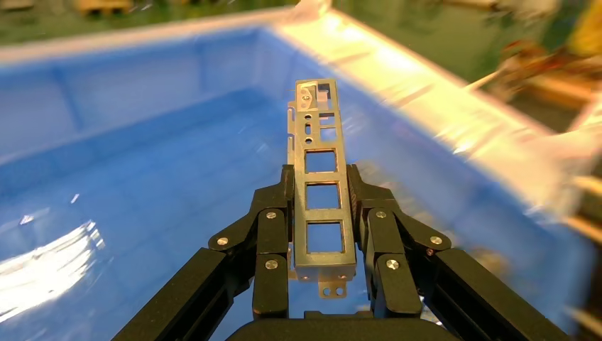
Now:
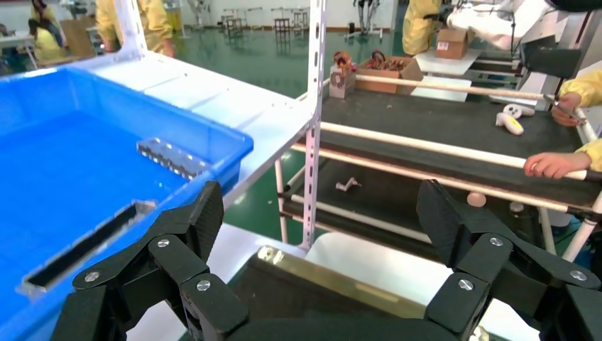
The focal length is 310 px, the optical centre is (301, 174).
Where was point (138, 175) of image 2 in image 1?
hidden
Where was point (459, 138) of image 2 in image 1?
out of view
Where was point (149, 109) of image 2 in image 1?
[373, 115]
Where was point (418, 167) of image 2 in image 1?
out of view
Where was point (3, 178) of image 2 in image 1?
[175, 186]
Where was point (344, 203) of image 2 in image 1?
hidden
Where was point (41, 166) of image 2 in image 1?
[218, 173]
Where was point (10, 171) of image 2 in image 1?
[182, 174]
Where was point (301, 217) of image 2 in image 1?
hidden
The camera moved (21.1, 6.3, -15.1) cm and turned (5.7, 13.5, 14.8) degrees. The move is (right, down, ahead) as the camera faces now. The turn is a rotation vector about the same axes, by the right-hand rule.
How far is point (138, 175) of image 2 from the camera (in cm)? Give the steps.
In image 1: hidden, so can't triangulate
Depth: about 41.2 cm
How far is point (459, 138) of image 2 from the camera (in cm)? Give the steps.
In image 1: out of view, so can't triangulate
Depth: about 119.5 cm
